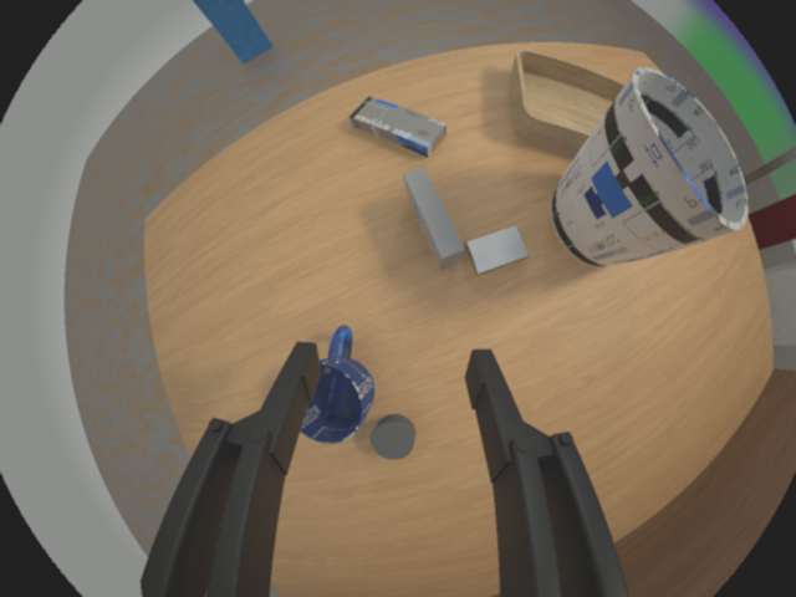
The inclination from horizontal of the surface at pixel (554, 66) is 89 degrees.
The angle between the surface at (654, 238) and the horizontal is 89 degrees.
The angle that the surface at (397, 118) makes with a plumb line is 90 degrees.
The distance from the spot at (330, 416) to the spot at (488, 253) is 228 mm.
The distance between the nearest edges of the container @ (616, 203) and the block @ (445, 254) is 110 mm.
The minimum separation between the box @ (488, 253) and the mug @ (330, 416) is 128 mm.
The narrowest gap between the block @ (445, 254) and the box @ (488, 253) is 12 mm.
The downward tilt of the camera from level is 81 degrees.
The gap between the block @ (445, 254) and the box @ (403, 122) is 46 mm.
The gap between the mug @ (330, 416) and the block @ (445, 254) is 98 mm.
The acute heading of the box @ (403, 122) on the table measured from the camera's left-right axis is 34 degrees.
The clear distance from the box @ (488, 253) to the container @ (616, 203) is 46 mm.
